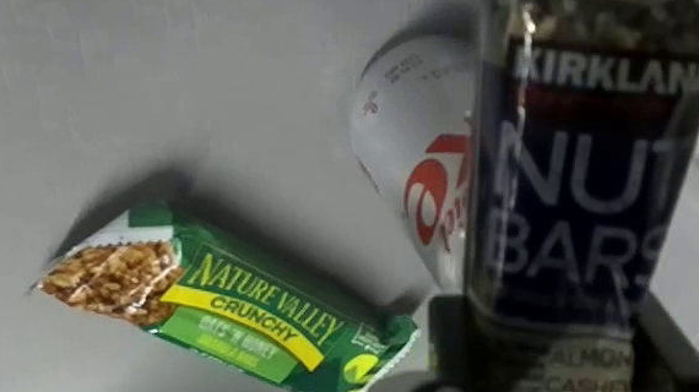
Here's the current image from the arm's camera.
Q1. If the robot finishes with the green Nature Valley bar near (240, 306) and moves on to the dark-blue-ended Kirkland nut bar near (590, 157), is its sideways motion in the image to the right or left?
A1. right

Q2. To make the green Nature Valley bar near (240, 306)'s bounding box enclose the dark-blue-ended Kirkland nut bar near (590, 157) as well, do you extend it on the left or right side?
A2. right

